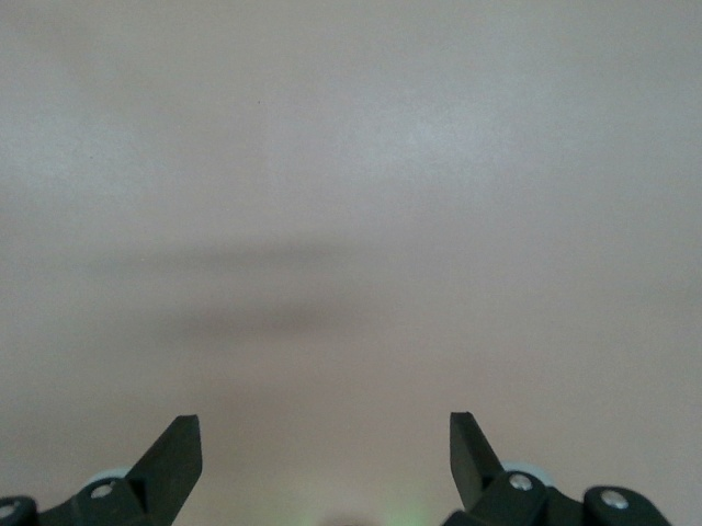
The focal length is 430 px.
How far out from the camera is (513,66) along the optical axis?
1.818 feet

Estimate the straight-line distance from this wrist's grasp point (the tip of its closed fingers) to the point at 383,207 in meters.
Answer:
0.457

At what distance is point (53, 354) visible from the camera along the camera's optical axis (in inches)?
25.51

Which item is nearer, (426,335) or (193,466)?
(193,466)

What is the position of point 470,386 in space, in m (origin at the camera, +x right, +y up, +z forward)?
(0.178, -0.186, 0.648)

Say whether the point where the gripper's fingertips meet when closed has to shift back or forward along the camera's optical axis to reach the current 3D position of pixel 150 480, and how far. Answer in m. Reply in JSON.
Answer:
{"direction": "back", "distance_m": 0.042}

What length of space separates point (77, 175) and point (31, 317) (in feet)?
0.760

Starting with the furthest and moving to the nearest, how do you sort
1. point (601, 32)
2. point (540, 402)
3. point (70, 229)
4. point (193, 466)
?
1. point (540, 402)
2. point (70, 229)
3. point (601, 32)
4. point (193, 466)

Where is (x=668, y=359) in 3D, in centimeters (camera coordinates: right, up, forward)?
(47.5, -14.4, 63.4)

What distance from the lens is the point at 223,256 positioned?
0.614m

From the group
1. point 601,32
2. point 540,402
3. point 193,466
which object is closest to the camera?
point 193,466

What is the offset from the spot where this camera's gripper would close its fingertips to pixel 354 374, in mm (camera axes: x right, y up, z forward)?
(12, -108, 484)

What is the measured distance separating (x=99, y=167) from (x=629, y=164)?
0.735 meters

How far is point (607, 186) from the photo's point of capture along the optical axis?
58.4 centimetres

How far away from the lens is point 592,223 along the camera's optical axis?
23.40 inches

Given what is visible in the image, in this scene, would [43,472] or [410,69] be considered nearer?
[410,69]

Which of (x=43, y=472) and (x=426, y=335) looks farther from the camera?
(x=43, y=472)

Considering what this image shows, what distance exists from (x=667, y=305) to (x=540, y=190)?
0.261 meters

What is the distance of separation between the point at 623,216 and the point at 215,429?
2.257 feet

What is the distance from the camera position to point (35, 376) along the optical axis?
655 mm

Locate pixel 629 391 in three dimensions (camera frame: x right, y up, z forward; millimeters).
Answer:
(423, -195, 646)

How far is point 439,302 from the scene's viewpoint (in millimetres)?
623

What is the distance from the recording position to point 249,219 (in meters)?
0.602

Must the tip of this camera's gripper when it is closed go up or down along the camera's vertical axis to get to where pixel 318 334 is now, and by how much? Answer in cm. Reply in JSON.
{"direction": "down", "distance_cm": 4.5}

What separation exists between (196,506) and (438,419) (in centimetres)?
42.7

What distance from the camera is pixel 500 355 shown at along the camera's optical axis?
63.8 cm

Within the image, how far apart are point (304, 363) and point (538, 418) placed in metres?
0.373
